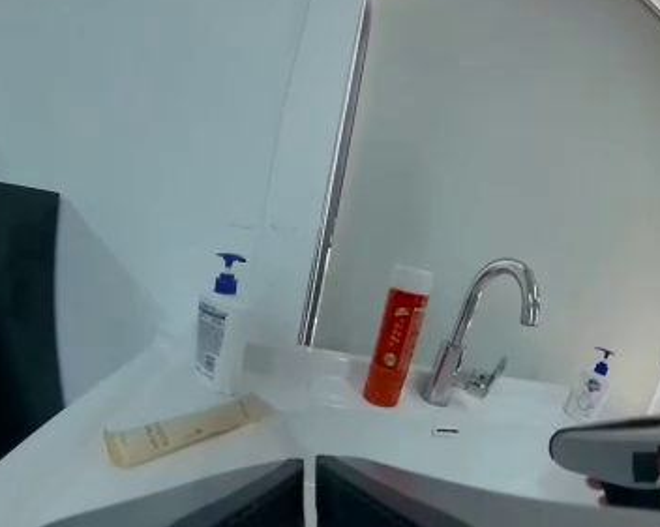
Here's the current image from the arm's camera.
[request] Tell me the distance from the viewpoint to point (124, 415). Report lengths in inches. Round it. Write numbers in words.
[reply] Nine inches
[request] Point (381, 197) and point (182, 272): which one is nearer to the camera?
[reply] Point (182, 272)
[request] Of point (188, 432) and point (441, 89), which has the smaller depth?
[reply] Point (188, 432)
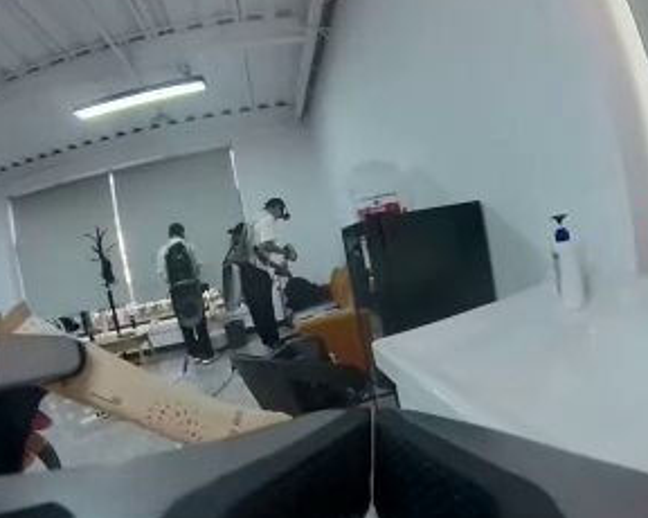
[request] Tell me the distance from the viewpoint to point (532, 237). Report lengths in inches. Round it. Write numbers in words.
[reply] Thirty-two inches
